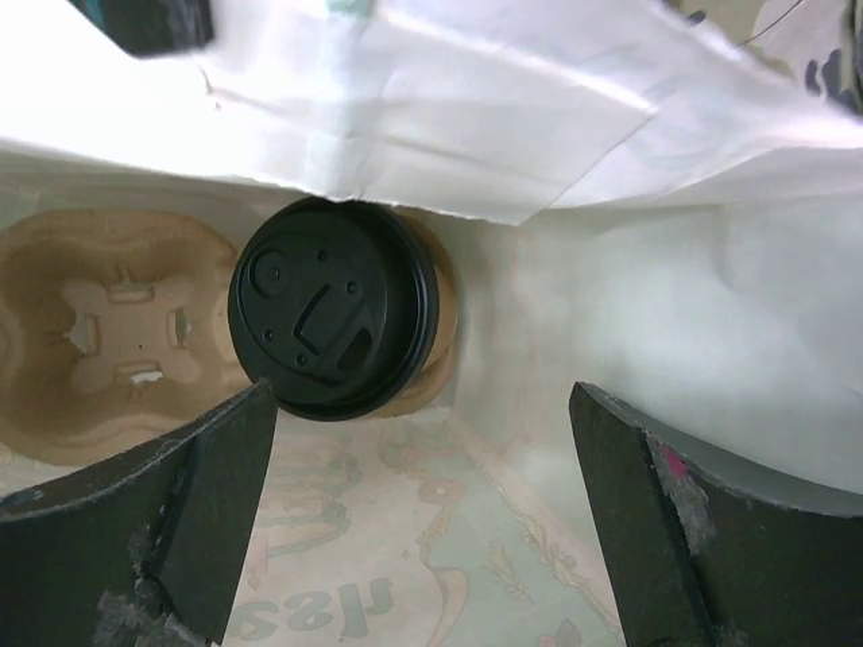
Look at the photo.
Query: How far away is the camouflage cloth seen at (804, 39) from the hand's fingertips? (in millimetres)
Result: 365 mm.
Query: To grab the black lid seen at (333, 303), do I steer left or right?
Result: Left.
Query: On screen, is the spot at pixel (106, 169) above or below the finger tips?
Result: Above.
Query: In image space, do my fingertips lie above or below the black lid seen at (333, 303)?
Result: Below.
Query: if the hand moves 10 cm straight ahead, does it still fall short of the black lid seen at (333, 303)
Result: Nope.
